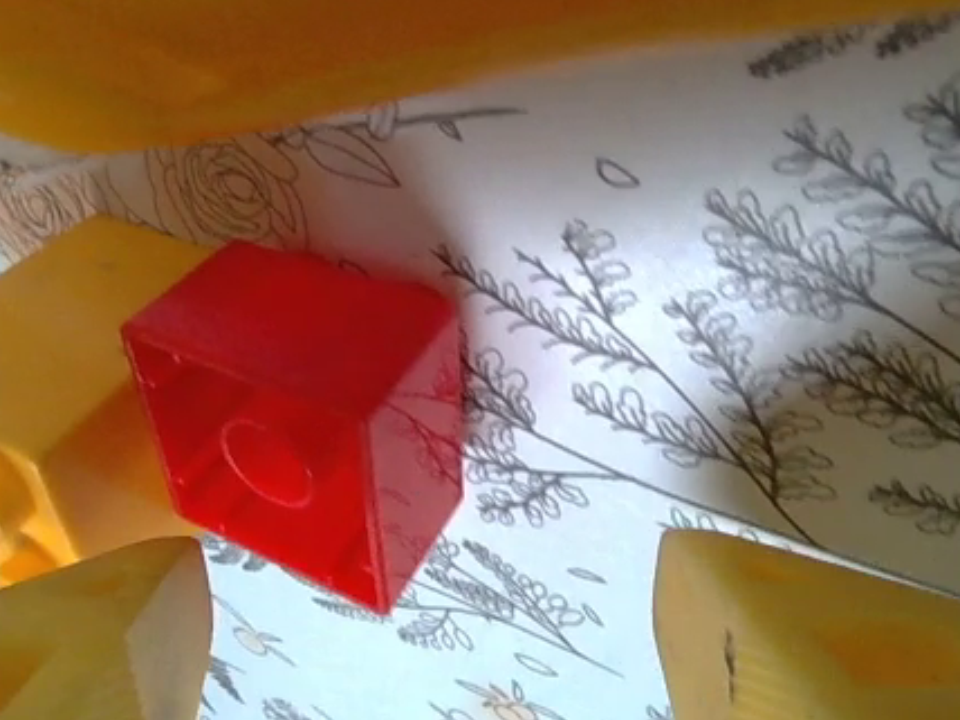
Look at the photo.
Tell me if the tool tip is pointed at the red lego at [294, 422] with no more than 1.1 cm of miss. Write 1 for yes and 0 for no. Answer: 0
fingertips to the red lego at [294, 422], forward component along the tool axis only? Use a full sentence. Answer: Along where the gripper points, the separation between its tips and the red lego at [294, 422] is 5 mm.
